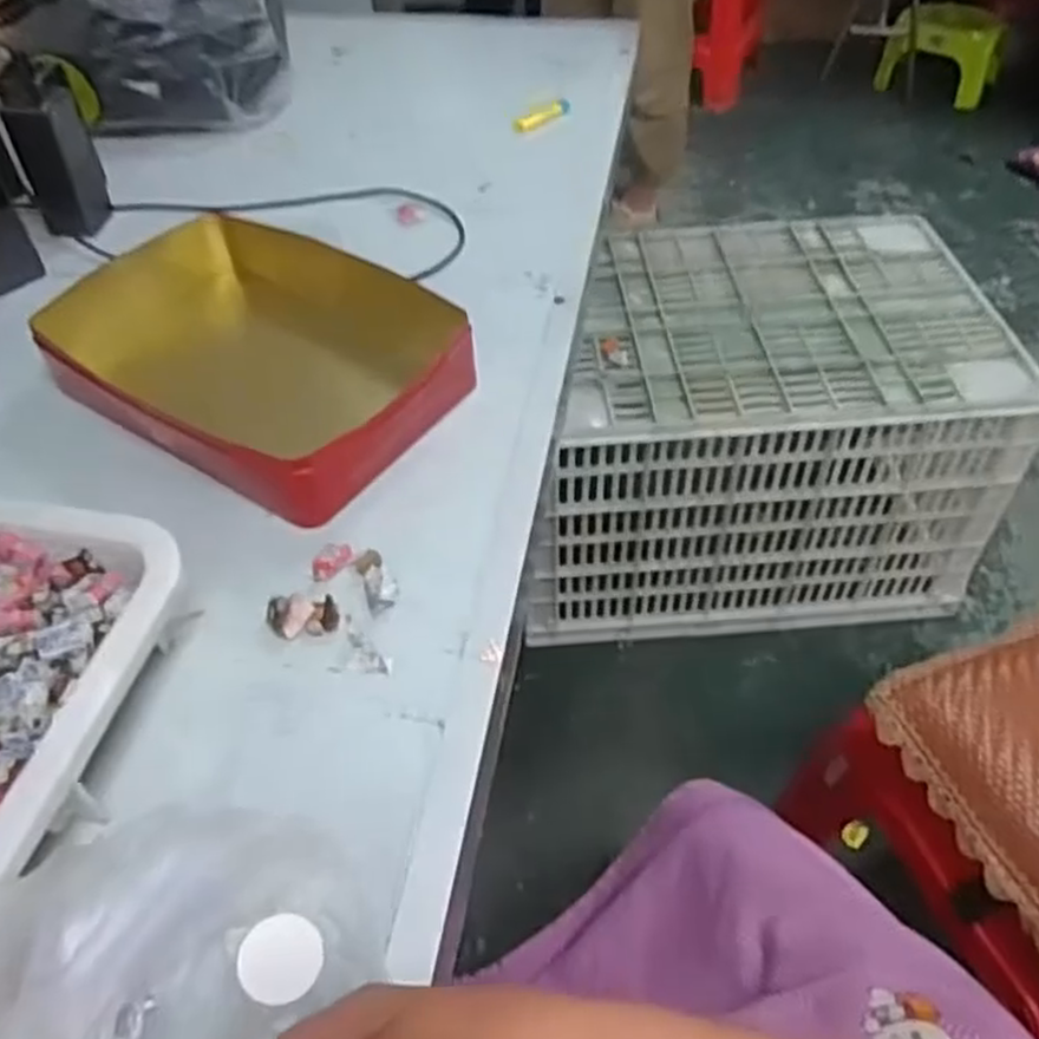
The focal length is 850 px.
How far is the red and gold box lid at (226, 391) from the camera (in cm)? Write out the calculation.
Edge pixels: (99, 265), (413, 445)
Real span ≈ 28.7 cm
Span in pixels = √((413 - 99)² + (445 - 265)²) = 362 px
Depth = focal length · real span / span in pixels = 850 · 28.7 / 362 = 67.4 cm
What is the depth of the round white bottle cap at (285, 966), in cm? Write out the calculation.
Edge pixels: (280, 913), (280, 1006)
Real span ≈ 4.3 cm
Span in pixels = 1006 - 913 = 93 px
Depth = focal length · real span / span in pixels = 850 · 4.3 / 93 = 39.3 cm
